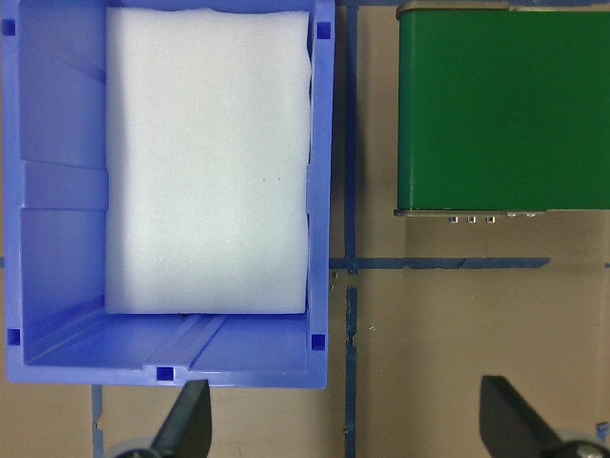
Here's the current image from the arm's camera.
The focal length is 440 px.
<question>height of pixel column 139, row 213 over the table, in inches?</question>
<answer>about 1.4 in</answer>
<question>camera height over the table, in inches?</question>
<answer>about 15.8 in</answer>
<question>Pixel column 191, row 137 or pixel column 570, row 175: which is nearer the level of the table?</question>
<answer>pixel column 191, row 137</answer>
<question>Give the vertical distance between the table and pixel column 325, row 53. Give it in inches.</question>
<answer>about 5.4 in</answer>
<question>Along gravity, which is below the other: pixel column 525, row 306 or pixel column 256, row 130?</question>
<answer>pixel column 525, row 306</answer>
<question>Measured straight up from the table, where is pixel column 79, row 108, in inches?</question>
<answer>about 2.7 in</answer>
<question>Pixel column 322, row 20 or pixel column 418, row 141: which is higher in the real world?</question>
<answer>pixel column 322, row 20</answer>
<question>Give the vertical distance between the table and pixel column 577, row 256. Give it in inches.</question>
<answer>about 0.0 in</answer>
